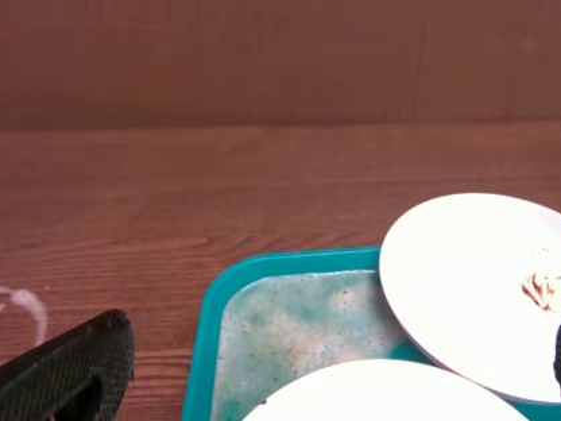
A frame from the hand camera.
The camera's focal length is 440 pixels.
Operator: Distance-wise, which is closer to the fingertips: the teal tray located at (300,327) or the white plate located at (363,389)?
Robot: white plate
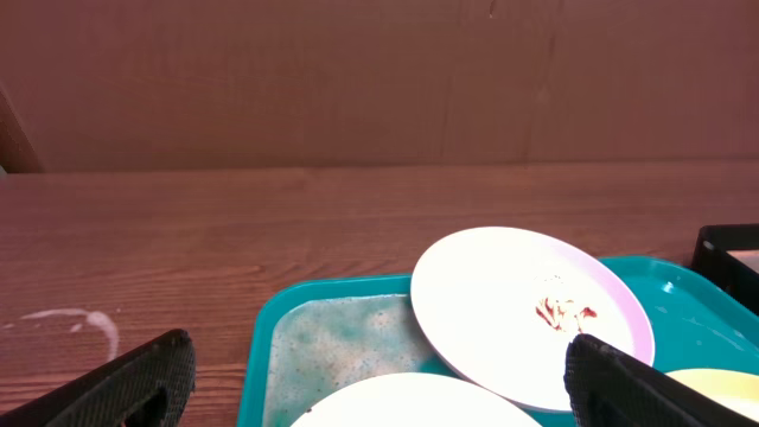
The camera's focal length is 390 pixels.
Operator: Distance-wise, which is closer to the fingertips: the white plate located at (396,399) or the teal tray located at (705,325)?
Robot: white plate
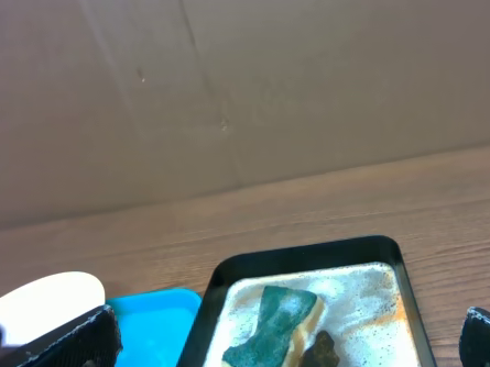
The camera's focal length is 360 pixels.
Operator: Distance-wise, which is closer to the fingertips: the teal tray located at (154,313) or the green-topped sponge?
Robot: green-topped sponge
